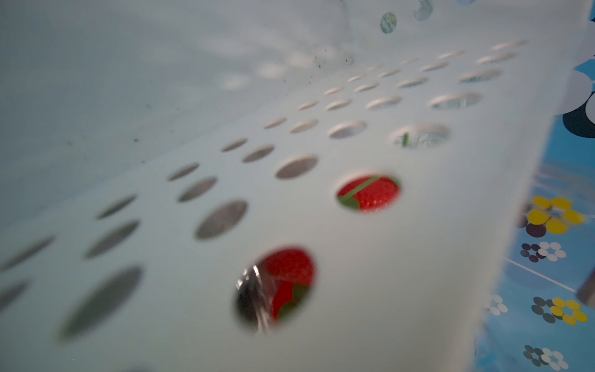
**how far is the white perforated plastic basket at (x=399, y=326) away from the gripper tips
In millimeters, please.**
About 74 millimetres.

